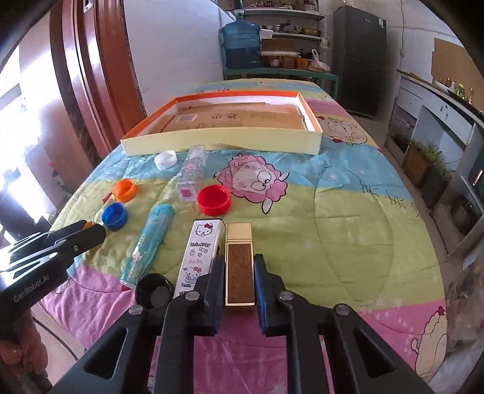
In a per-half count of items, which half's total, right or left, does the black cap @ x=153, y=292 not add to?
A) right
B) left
A
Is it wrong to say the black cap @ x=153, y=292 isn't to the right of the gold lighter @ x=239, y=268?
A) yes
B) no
B
